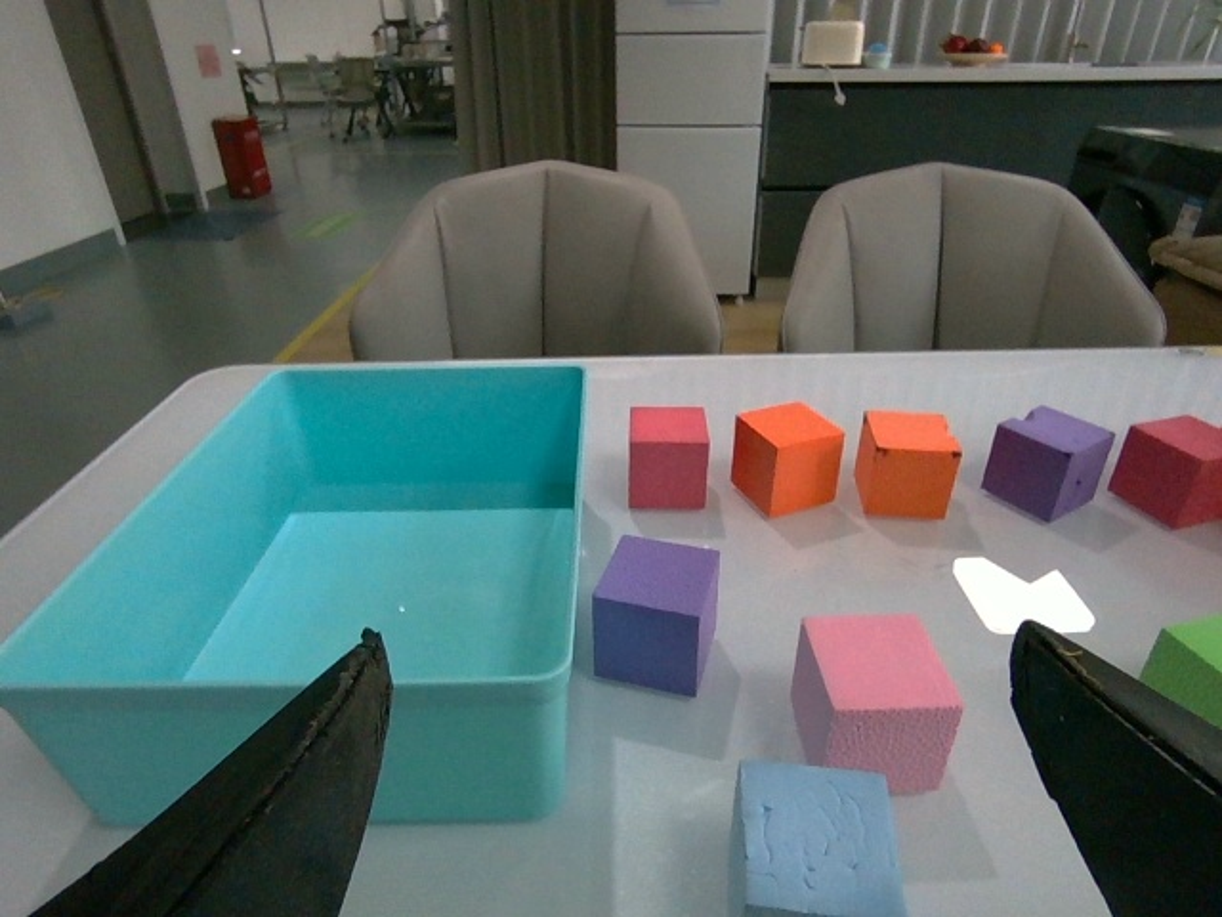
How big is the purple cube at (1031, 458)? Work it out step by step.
Physical span ~ 7.9 cm
Endpoints: (993, 443), (1096, 483)
Span in the image = sqrt((1096 - 993)**2 + (483 - 443)**2) = 110 px
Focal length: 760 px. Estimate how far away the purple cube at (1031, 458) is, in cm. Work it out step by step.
Distance from the camera = focal length * physical span / span in the image = 760 * 7.9 / 110 = 54.6 cm
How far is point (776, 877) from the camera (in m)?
0.268
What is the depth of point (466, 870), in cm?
33.5
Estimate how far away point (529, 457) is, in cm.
59.7
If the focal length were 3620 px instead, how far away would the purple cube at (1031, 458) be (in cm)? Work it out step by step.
Distance from the camera = focal length * physical span / span in the image = 3620 * 7.9 / 110 = 260.0 cm
